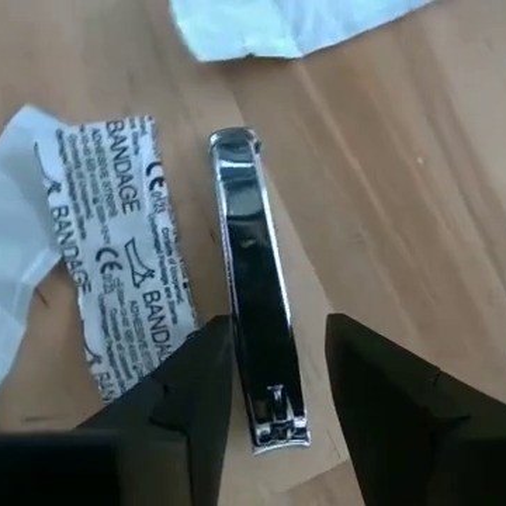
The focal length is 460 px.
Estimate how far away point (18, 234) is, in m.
0.111
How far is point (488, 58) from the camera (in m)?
0.121
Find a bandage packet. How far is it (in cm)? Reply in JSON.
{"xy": [121, 234], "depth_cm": 11.2}
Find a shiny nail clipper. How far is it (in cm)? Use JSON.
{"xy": [252, 295], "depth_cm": 11.0}
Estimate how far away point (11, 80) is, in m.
0.113
